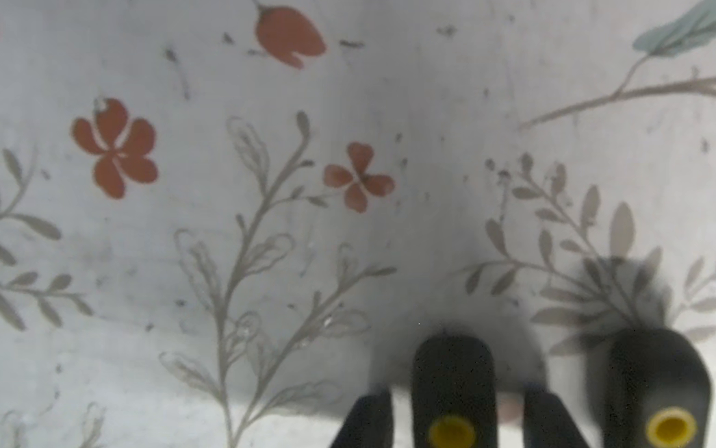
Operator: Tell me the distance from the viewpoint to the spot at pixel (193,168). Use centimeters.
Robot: around 9.2 centimeters
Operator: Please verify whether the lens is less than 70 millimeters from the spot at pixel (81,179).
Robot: no
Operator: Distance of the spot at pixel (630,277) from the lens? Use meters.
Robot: around 0.080 meters
